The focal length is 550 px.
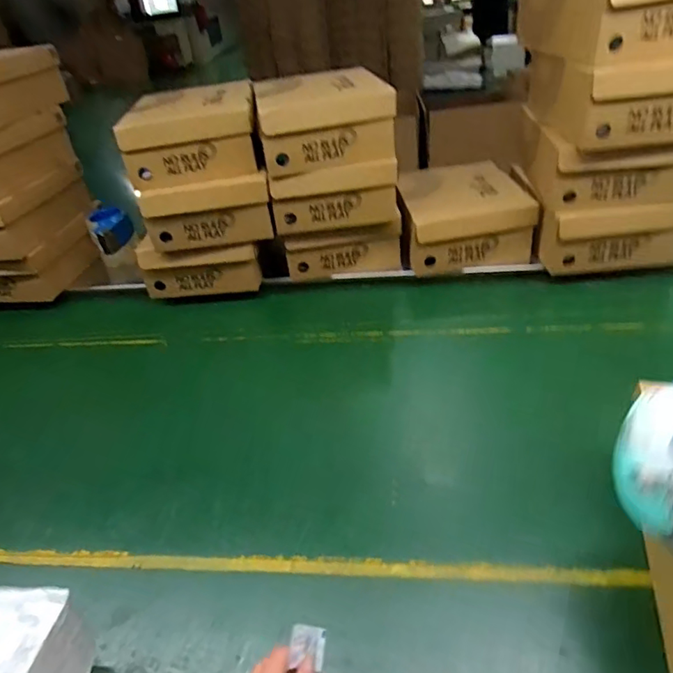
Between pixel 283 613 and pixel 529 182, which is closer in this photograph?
pixel 283 613

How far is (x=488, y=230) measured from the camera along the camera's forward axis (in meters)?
1.066

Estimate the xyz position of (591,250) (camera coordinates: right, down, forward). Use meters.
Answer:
(0.485, -0.164, 1.040)

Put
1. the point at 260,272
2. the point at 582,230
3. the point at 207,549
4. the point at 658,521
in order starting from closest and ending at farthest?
the point at 658,521
the point at 207,549
the point at 582,230
the point at 260,272

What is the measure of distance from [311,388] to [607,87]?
664 millimetres

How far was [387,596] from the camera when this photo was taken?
594 millimetres

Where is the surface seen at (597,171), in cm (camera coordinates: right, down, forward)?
(45.3, -28.7, 94.9)

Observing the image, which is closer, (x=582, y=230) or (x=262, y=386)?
(x=262, y=386)

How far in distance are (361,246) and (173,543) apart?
667 millimetres

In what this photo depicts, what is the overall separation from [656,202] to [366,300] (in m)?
0.555

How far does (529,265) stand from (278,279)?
0.515 metres

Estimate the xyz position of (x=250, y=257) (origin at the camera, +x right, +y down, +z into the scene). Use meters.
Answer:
(-0.174, -0.160, 1.105)

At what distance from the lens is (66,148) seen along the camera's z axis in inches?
47.28

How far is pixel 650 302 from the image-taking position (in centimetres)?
100.0

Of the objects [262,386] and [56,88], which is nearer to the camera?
[262,386]

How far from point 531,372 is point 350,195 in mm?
461

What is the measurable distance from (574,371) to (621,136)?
0.395 metres

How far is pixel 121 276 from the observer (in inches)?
51.85

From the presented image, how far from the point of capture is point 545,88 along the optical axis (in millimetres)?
1060

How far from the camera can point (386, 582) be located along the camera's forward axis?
608 millimetres

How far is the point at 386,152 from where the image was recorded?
0.995m

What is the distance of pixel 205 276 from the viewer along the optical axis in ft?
3.669

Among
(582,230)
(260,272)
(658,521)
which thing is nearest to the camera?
(658,521)
